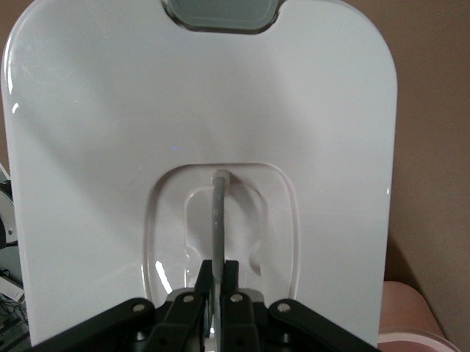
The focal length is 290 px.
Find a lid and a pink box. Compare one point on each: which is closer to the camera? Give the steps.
Lid: pixel (111, 132), depth: about 16.0 cm
Pink box: pixel (411, 315), depth: about 35.8 cm
Compare the depths: 16.0 < 35.8
Closer: lid
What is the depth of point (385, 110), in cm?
17.9
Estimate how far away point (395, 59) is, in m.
0.372
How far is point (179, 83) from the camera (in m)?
0.160
